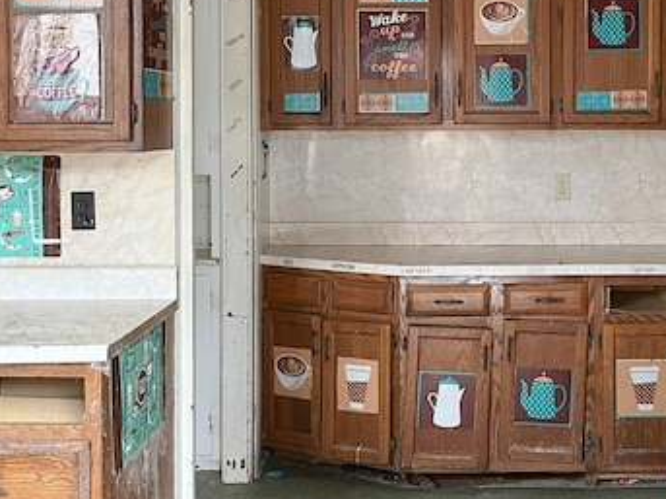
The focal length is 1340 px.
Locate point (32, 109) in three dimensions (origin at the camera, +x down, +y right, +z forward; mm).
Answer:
(-374, -803, 3678)

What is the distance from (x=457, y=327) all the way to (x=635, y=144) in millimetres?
1303

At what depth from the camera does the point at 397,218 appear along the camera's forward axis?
19.8ft

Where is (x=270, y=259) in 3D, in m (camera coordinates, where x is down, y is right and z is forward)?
(0.04, -0.26, 5.62)

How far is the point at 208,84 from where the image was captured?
217 inches

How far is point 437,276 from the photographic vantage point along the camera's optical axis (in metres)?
5.29

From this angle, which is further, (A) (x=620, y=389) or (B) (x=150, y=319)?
(A) (x=620, y=389)

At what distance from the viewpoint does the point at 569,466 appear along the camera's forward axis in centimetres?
531

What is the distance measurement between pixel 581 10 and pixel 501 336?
4.59ft

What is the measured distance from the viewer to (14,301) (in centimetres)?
403

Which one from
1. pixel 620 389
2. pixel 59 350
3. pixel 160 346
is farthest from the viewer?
pixel 620 389

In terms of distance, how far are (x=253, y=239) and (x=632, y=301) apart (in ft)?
5.22

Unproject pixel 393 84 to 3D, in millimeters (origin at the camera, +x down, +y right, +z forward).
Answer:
(-689, 252, 5620)

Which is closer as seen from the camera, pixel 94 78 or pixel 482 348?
pixel 94 78

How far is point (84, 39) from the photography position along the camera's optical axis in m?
3.64

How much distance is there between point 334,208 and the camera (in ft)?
19.8

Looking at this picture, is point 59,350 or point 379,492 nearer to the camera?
point 59,350

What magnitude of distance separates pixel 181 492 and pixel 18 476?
0.97 meters

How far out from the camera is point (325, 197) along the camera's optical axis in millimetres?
6054

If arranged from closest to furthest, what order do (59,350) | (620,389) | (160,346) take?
(59,350) → (160,346) → (620,389)

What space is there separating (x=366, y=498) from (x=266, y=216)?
1.40 meters

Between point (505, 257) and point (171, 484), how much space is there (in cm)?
211

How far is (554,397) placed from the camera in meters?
5.31
